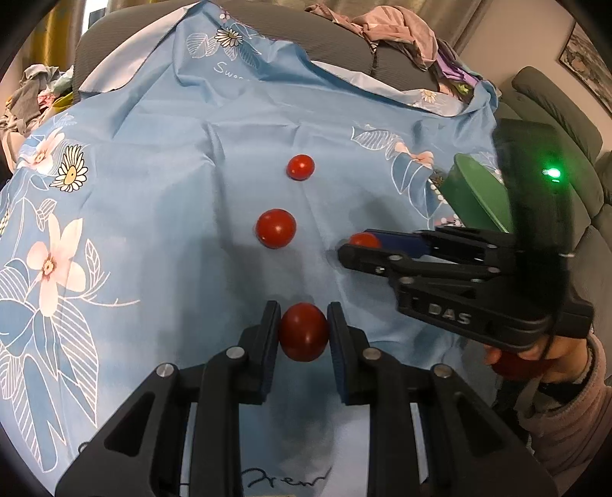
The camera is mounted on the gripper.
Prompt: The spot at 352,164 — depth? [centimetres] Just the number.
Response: 29

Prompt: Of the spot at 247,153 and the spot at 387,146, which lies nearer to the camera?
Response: spot at 247,153

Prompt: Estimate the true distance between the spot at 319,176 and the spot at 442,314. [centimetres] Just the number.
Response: 21

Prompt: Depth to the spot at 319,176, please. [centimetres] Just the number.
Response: 26

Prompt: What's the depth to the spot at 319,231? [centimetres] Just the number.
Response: 21

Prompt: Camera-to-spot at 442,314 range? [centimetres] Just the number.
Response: 9

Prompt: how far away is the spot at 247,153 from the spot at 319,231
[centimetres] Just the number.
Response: 12

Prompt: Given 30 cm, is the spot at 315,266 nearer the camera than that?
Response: Yes

